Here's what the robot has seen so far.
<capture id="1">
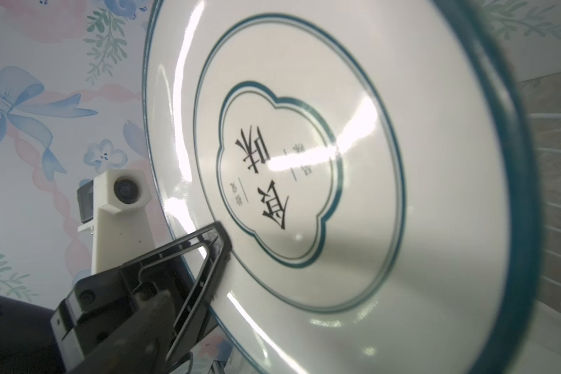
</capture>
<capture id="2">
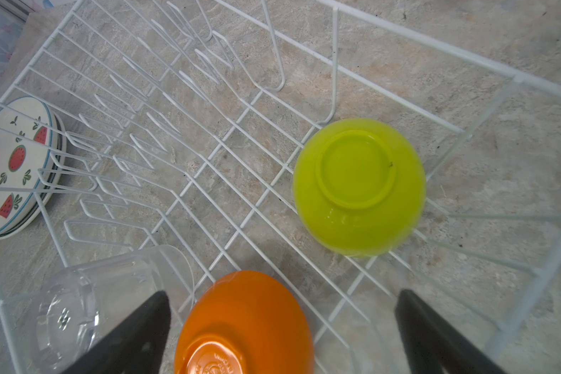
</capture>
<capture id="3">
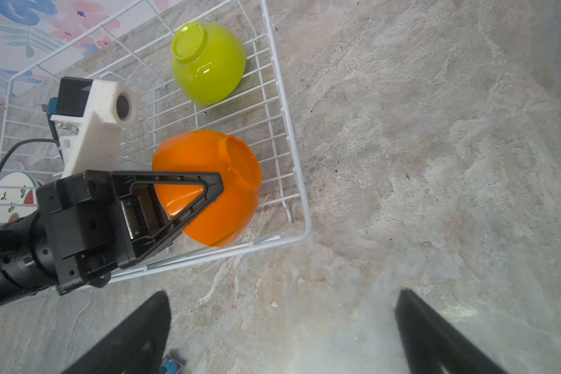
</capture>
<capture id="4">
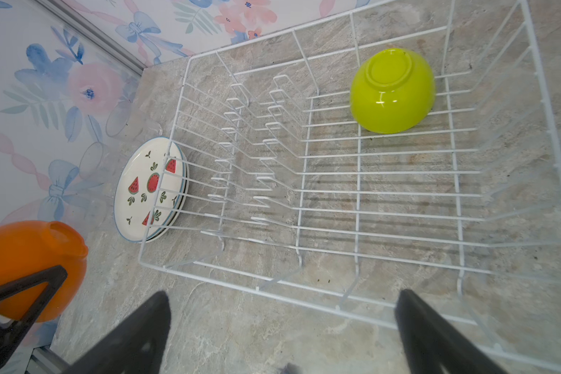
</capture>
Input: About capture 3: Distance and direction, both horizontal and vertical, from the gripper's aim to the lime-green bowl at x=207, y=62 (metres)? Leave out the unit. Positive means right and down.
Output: (-0.093, -0.064)
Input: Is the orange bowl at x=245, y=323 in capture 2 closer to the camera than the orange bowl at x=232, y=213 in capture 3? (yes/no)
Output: yes
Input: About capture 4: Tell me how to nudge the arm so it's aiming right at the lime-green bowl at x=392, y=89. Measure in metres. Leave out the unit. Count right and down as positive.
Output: (+0.136, -0.038)
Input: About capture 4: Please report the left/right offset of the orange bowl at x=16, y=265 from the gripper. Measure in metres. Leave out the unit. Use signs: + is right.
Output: -0.260
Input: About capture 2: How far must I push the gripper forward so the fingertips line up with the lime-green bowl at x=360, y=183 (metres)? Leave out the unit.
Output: 0.077
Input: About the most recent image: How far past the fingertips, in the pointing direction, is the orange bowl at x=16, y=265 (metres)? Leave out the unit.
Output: 0.110
